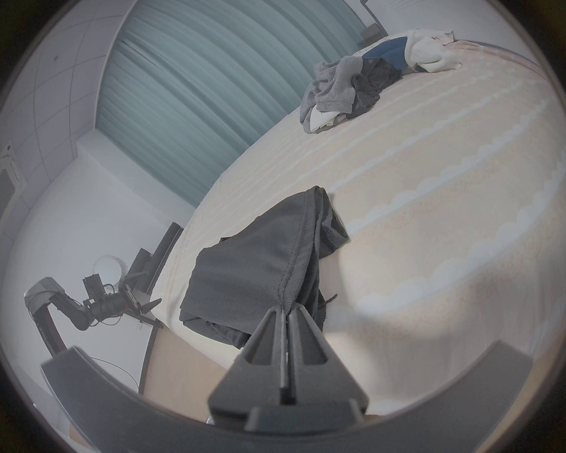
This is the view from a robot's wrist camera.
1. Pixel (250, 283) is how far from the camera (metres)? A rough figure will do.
Roughly 0.15 m from the viewpoint.
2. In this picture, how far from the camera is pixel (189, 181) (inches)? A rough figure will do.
Estimated at 83 in.
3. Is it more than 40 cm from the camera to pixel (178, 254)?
yes
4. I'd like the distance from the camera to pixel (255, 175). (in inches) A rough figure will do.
Depth: 20 in.
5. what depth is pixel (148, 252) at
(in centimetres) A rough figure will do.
It's about 179 cm away.
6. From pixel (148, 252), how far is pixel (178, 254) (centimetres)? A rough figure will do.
About 180 cm apart.
